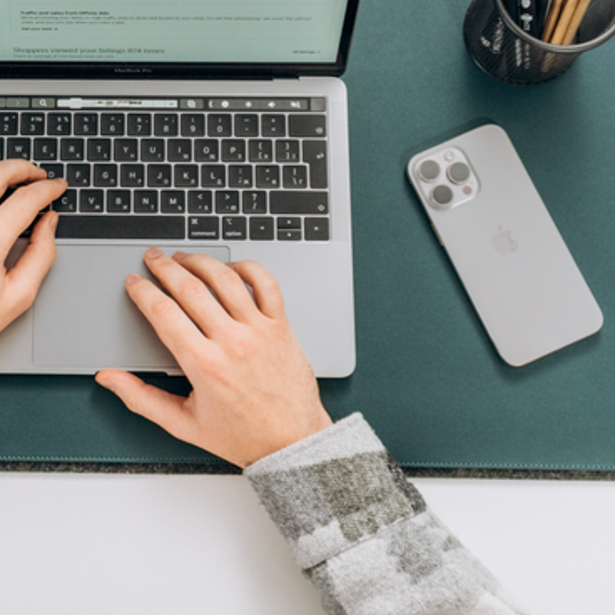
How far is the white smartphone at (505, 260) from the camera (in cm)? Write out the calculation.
Edge pixels: (447, 140), (560, 350)
Physical size across the line of sight ~ 20.9 cm
Size in the image = sqrt((560 - 447)**2 + (350 - 140)**2) = 238 px
Focal length ~ 710 px
Distance from the camera = focal length * physical size / size in the image = 710 * 20.9 / 238 = 62.3 cm
